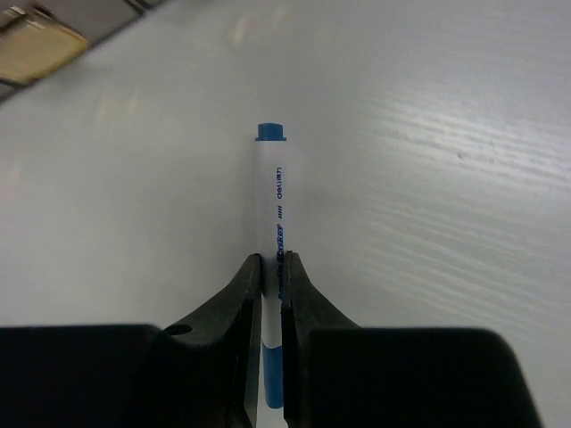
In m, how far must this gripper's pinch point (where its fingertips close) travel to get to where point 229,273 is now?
0.03

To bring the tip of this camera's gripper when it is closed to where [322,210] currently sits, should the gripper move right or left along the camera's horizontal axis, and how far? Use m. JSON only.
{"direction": "right", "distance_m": 0.021}

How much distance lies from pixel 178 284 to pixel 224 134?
0.250 ft

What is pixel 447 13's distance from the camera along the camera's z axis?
0.463 ft

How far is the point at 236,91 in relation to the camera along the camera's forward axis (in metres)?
0.16

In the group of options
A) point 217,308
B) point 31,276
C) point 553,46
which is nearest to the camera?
point 217,308

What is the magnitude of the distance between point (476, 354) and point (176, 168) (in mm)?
155

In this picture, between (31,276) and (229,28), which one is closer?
(229,28)

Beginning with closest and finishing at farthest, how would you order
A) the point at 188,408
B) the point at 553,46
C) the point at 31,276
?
the point at 188,408 → the point at 553,46 → the point at 31,276

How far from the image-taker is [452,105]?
0.474ft

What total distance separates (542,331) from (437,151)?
0.09m

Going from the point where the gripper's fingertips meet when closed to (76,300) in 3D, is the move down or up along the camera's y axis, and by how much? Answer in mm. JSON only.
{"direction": "down", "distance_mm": 25}

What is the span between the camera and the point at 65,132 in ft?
0.57

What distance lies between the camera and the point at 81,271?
18.0cm

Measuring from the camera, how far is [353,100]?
15.0cm

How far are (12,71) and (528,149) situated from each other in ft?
0.74

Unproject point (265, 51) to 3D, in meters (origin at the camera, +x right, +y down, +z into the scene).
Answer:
(-0.010, -0.073, 0.154)

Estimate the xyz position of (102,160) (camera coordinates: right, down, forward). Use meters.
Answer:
(-0.091, -0.027, 0.171)

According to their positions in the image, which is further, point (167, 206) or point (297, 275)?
point (167, 206)

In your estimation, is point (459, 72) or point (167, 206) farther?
point (167, 206)

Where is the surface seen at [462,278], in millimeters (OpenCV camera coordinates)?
(76, 27, 152)

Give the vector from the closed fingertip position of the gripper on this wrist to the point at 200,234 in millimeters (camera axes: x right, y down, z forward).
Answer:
(-36, -11, 19)

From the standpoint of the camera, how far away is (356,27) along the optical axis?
5.78 inches

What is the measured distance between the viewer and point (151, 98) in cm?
16.4

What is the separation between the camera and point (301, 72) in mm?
152

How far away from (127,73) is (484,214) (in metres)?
0.17

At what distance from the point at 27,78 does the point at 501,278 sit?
0.23 m
